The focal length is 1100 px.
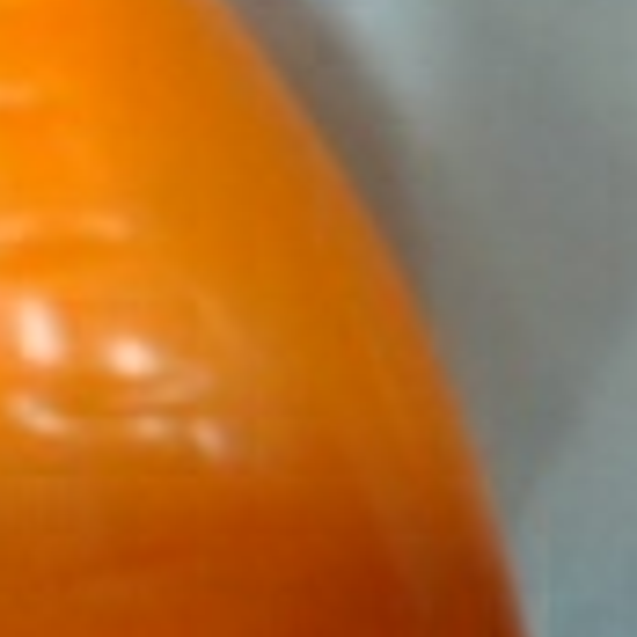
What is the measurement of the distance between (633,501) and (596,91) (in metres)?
0.039

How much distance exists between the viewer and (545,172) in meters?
0.106

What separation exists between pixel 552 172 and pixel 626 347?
1.8 cm

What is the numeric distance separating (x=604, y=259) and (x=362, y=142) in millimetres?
26

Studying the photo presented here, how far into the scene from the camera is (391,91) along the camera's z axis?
0.350ft

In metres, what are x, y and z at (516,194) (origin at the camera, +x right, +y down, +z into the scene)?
(0.019, -0.012, 0.106)

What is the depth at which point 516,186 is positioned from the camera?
0.349 feet

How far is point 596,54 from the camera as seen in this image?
0.106 metres

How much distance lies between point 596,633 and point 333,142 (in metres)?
0.054

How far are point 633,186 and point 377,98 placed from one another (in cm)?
2.6

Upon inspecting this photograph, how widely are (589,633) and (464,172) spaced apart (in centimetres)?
4.6

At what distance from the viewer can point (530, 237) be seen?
0.349ft

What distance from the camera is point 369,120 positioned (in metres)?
0.107

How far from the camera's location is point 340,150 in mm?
107

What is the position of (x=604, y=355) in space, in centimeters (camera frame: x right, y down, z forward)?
(2.7, 0.4, 10.6)

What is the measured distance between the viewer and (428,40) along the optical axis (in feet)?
0.349

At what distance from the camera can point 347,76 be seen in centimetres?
10.7

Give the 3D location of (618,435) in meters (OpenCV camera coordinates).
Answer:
(0.029, 0.011, 0.106)
